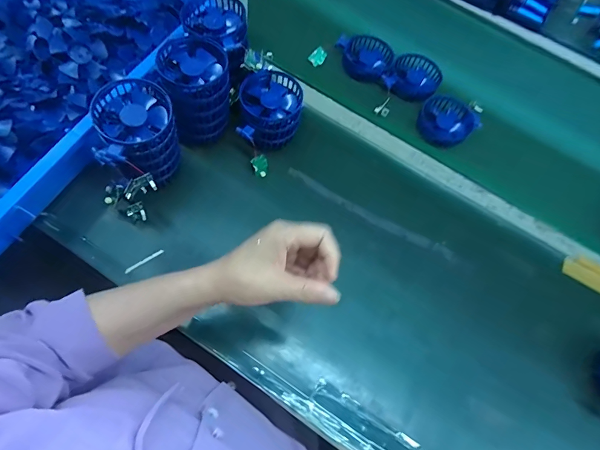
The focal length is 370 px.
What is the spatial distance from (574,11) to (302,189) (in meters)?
0.751

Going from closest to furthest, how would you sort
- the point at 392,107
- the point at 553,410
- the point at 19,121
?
1. the point at 19,121
2. the point at 553,410
3. the point at 392,107

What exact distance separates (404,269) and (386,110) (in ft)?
0.913

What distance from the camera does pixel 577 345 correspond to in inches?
20.78

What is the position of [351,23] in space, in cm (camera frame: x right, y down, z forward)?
(9.5, -38.3, 70.4)

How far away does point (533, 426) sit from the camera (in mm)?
475

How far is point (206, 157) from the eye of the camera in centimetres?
52.8

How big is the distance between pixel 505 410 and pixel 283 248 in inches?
14.95

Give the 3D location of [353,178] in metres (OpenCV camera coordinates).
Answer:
(0.079, -0.071, 0.561)

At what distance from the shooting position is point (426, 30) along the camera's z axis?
0.690 metres

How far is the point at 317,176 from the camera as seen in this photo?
1.841ft

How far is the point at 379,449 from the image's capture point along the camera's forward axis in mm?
428

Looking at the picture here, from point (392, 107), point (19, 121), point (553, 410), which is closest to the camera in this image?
point (19, 121)

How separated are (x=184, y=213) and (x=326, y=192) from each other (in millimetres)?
210

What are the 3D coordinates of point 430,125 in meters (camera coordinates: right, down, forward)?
(0.212, -0.164, 0.618)

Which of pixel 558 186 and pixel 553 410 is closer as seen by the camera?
pixel 553 410

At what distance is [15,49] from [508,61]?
2.719ft

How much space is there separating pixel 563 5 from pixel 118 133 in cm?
94.5

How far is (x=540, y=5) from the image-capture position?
801mm

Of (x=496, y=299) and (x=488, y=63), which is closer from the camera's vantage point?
(x=496, y=299)

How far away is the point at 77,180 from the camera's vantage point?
501mm

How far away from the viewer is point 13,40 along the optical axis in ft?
1.733

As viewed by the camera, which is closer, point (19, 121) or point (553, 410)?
point (19, 121)
